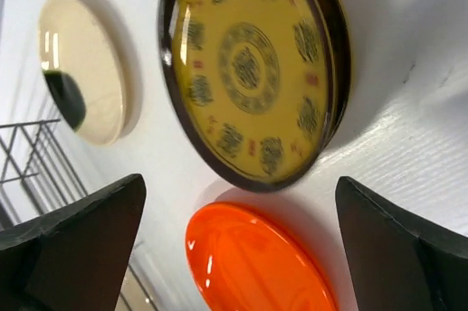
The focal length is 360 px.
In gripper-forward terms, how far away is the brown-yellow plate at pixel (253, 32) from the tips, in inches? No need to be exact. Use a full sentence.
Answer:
The axial distance from the jaws to the brown-yellow plate at pixel (253, 32) is 4 inches.
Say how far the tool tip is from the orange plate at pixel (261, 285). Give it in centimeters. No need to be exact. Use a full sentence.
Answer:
Distance from the claw tips to the orange plate at pixel (261, 285) is estimated at 18 centimeters.
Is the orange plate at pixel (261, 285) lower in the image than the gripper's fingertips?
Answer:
Yes.
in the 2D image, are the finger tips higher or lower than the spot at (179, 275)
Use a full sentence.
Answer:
The finger tips are higher in the 2D image.
